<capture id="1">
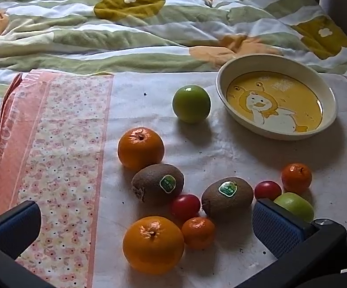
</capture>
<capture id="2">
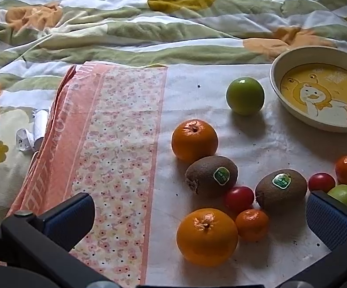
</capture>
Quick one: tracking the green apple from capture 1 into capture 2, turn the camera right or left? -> right
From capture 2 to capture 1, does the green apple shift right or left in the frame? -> left
